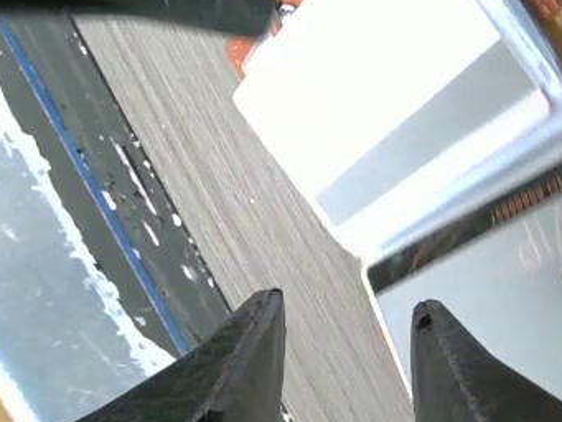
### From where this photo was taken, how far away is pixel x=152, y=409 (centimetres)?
8.9 centimetres from the camera.

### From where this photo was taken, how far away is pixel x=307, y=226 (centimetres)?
24.7 centimetres from the camera.

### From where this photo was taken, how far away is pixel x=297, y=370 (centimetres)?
29.6 centimetres from the camera.

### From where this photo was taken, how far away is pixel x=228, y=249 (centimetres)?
29.6 centimetres from the camera.

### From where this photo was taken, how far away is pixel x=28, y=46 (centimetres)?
35.3 centimetres from the camera.

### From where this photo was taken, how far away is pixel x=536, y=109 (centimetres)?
14.5 centimetres from the camera.

